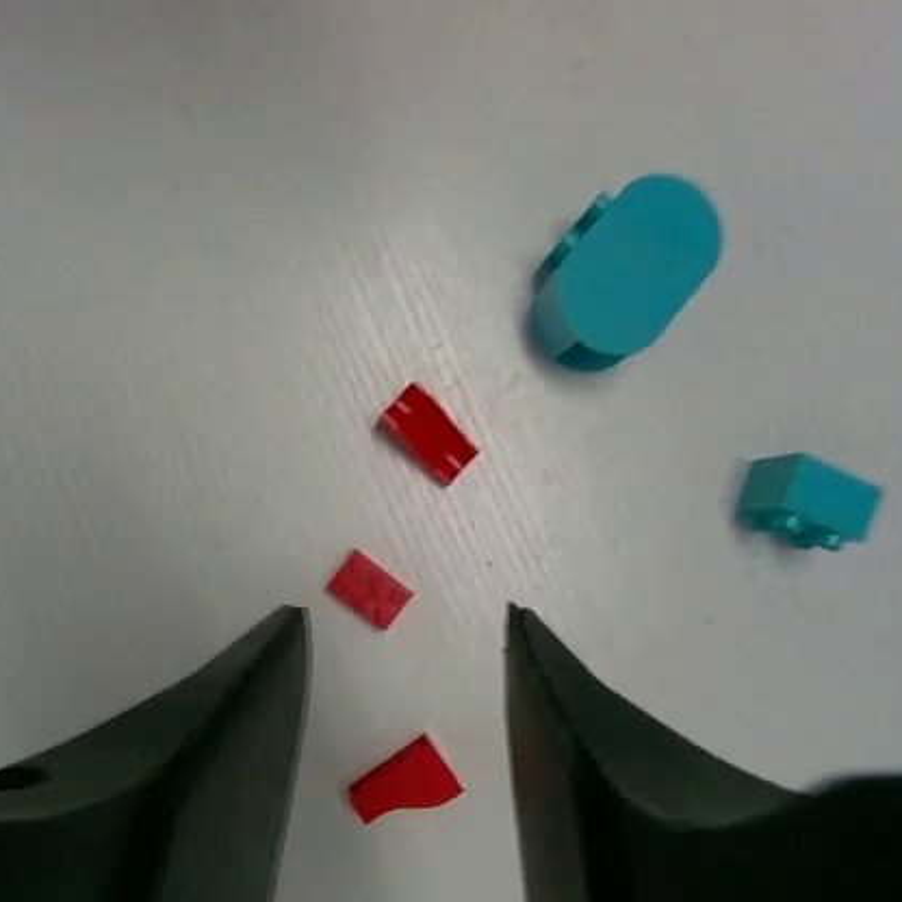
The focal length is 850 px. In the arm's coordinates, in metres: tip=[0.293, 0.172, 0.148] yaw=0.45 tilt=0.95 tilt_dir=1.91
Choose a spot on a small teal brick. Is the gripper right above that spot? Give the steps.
Small teal brick: at (803, 499)
Going straight down, the gripper lands at: (357, 603)
Error right in the picture ≈ 0.139 m
Error up in the picture ≈ 0.035 m
Picture right, in the arm's axes = (cos(yaw), sin(yaw)) = (cos(0.45), sin(0.45)) = (0.900, 0.435)
Picture up, in the arm's axes = (-sin(yaw), cos(yaw)) = (-0.435, 0.900)
Move = error right × picture right + error up × picture up = 0.139 × (0.900, 0.435) + 0.035 × (-0.435, 0.900) = (0.110, 0.092) m
New position = tip + move = (0.293, 0.172) + (0.110, 0.092) = (0.403, 0.264) m
Distance to move = √(0.110² + 0.092²) = 0.143 m
Lined up (within 0.02 m)? 0.143 ≥ 0.02, so no
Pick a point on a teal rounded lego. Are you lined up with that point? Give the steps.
Teal rounded lego: at (636, 259)
Going straight down, the gripper lands at: (357, 603)
Error right in the picture ≈ 0.082 m
Error up in the picture ≈ 0.108 m
Picture right, in the arm's axes = (cos(yaw), sin(yaw)) = (cos(0.45), sin(0.45)) = (0.900, 0.435)
Picture up, in the arm's axes = (-sin(yaw), cos(yaw)) = (-0.435, 0.900)
Move = error right × picture right + error up × picture up = 0.082 × (0.900, 0.435) + 0.108 × (-0.435, 0.900) = (0.027, 0.133) m
New position = tip + move = (0.293, 0.172) + (0.027, 0.133) = (0.320, 0.305) m
Distance to move = √(0.027² + 0.133²) = 0.136 m
Lined up (within 0.02 m)? 0.136 ≥ 0.02, so no
